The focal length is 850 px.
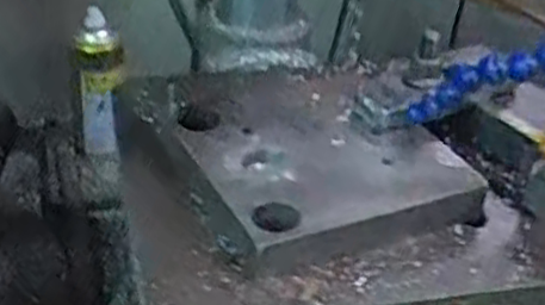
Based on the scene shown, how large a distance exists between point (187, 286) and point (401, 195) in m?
0.130

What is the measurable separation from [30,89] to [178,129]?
0.835m

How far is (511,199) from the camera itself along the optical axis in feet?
1.679

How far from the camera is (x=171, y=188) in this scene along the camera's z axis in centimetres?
50.8

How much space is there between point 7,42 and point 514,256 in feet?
3.281

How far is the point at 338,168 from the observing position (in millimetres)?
499

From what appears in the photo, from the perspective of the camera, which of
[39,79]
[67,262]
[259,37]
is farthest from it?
[39,79]

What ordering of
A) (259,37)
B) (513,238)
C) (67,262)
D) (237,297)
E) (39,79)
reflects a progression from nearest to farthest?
(237,297) < (513,238) < (259,37) < (67,262) < (39,79)

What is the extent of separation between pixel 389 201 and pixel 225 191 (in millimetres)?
92

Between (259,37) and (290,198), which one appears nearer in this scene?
(290,198)

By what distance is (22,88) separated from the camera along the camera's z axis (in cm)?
130.3

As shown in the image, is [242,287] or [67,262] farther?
[67,262]

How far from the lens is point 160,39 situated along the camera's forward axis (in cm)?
112.9

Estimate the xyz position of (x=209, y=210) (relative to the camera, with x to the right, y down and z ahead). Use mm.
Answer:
(-36, 33, 485)

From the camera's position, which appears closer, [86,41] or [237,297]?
[237,297]

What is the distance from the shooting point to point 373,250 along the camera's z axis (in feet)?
1.532

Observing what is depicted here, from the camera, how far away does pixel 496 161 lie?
544 mm

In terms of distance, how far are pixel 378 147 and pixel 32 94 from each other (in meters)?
0.897

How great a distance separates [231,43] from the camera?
684 mm

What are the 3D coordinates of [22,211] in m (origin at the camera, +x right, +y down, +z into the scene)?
(-0.301, 0.071, 1.009)

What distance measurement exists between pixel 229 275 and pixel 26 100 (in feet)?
3.071

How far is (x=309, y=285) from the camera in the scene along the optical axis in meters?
0.450

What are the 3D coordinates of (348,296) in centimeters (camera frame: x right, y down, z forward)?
(4.0, 7.6, 44.5)
